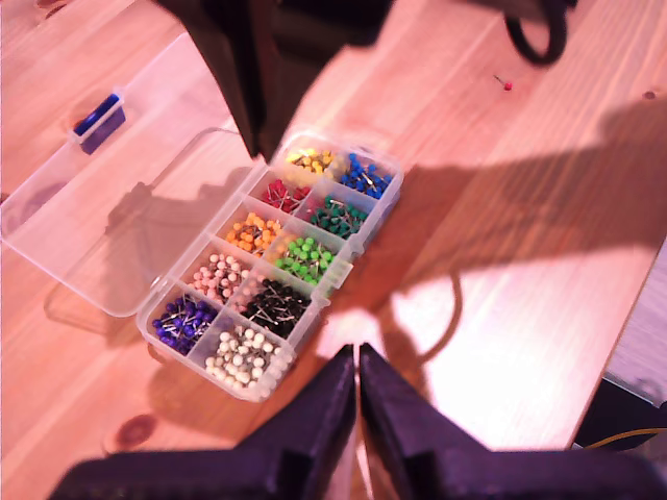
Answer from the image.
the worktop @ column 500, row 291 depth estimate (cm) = 20.3
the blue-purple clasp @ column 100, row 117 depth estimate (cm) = 20.1
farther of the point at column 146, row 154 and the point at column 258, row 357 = point at column 146, row 154
